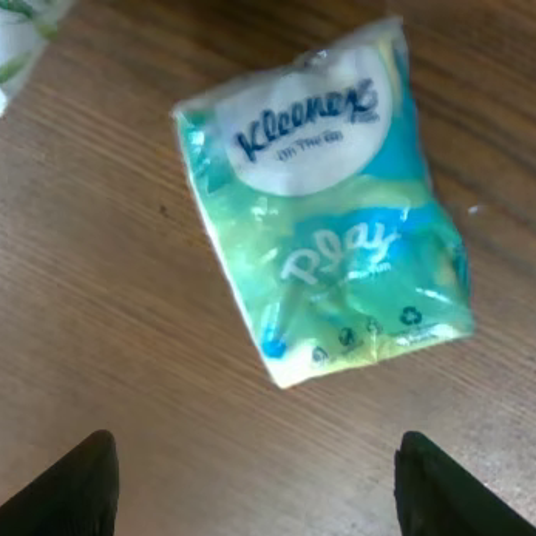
Input: Does the packet at <339, 246> fit in 9 centimetres of space side to side?
Output: yes
Input: At what distance from the camera does the packet at <339, 246> appear?
Output: Estimated at 10.8 centimetres.
